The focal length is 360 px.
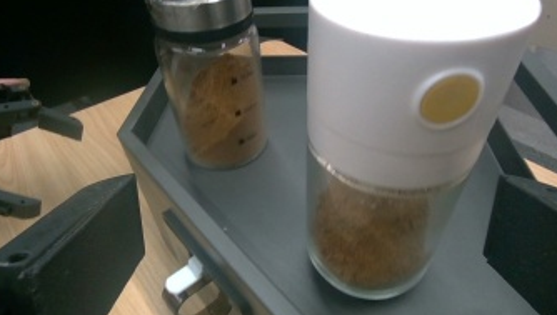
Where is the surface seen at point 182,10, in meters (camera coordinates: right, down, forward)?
(-0.047, -0.073, 0.180)

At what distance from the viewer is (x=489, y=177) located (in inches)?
9.27

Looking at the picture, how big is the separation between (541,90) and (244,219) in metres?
0.185

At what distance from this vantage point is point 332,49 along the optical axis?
99 mm

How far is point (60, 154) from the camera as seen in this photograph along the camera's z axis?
0.441 metres

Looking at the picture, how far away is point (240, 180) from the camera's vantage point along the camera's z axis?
9.47 inches

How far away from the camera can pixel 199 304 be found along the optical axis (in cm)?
27.2

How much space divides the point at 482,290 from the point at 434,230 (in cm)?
6.9

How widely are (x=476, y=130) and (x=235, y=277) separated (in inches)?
4.81

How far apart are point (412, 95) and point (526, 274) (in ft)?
0.161

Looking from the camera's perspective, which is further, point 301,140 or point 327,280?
point 301,140

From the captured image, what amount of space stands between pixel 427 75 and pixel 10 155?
0.505 m

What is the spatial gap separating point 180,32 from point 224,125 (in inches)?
2.39

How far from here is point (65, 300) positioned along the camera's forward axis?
0.206 feet

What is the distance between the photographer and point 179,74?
20.5 centimetres

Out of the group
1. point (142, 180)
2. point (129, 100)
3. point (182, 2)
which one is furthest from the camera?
point (129, 100)

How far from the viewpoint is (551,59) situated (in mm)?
1867

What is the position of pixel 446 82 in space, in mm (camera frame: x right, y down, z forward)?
(42, -19, 90)

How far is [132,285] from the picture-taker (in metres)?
0.304

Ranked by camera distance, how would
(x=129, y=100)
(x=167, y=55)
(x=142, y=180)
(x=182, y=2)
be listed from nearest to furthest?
(x=182, y=2), (x=167, y=55), (x=142, y=180), (x=129, y=100)

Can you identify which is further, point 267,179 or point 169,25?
point 267,179

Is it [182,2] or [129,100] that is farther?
[129,100]

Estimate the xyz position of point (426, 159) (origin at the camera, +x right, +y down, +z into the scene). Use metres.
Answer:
(0.044, 0.001, 0.107)
